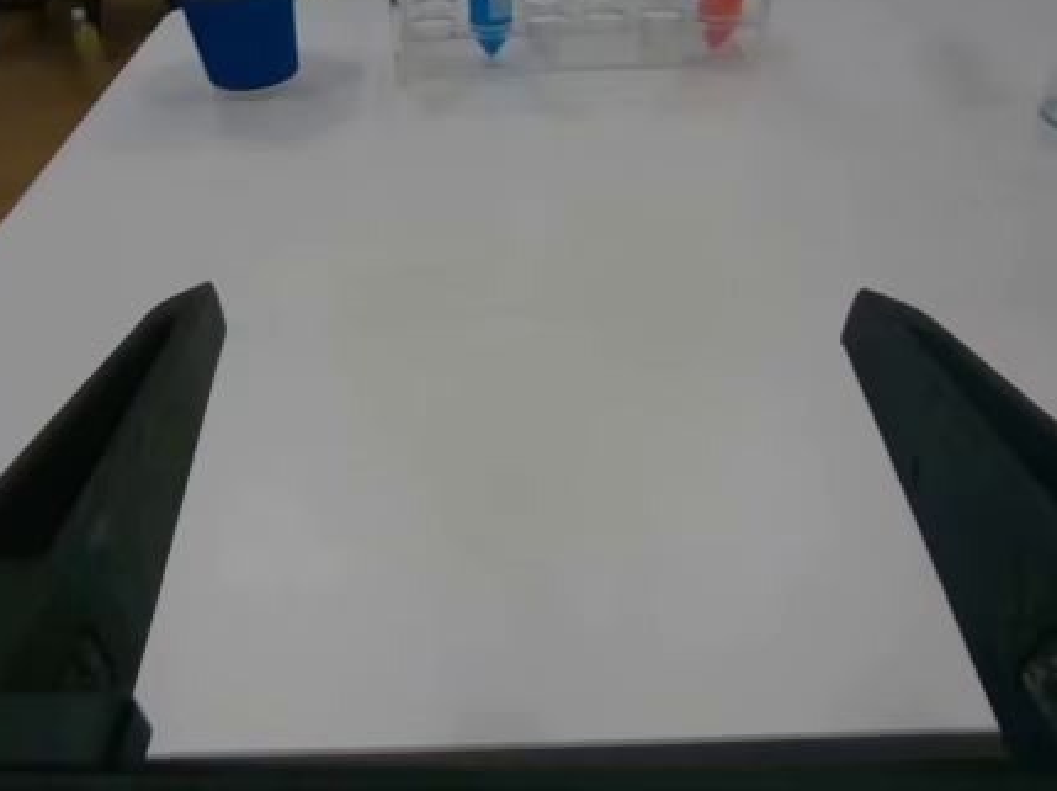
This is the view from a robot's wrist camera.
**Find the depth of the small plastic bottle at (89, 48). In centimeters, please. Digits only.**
215.3

